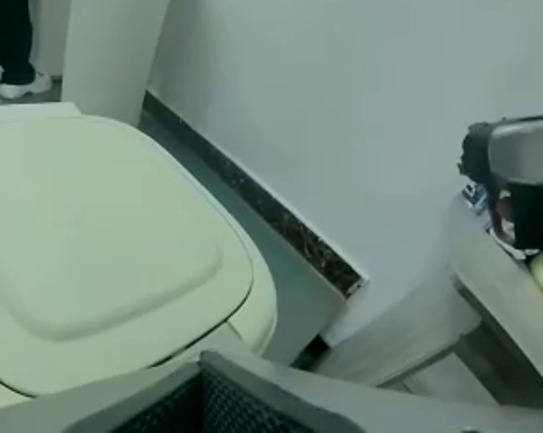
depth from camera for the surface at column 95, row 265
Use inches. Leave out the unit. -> 5.3
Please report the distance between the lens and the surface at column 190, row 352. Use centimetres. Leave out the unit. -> 13.7
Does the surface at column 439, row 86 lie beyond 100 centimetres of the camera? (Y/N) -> N
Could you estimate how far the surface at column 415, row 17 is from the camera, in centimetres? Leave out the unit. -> 60.5
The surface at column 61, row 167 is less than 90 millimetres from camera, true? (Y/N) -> N
